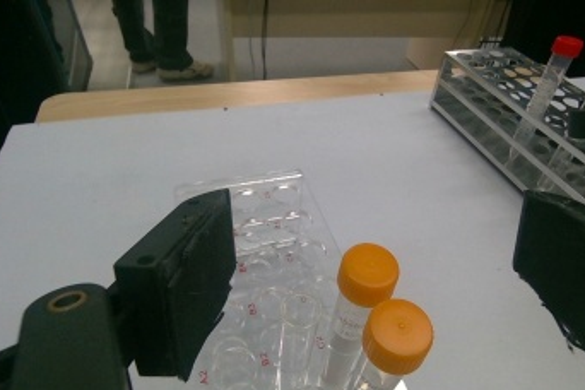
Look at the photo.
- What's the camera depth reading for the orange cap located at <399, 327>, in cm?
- Around 11.3 cm
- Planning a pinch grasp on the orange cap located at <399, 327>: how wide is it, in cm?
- Around 2.1 cm
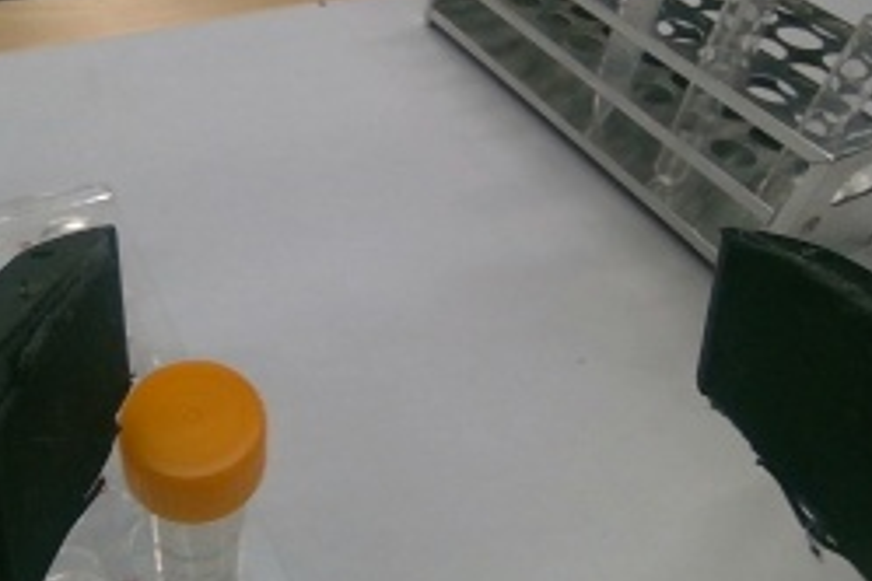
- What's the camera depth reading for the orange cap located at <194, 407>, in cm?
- Around 10.7 cm
